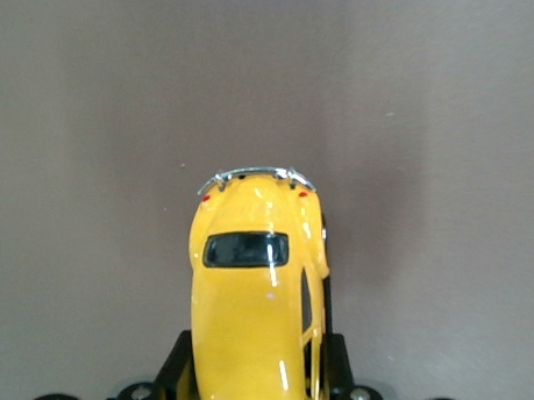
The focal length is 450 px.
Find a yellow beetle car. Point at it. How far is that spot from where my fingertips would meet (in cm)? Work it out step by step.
Where the fingertips would meet: pixel (265, 358), depth ≈ 16.4 cm
Yellow beetle car: pixel (257, 238), depth ≈ 13.8 cm
Ahead = object depth − fingertip depth = 13.8 − 16.4 = -2.6 cm
Right of the fingertips ≈ -0.1 cm
Down from the fingertips ≈ -4.6 cm
Total distance = √(ahead² + right² + down²) = √((-2.6)² + (-0.1)² + (-4.6)²) = 5.3 cm
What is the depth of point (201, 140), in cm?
18.1
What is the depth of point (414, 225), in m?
0.173
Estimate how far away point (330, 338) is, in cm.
14.9
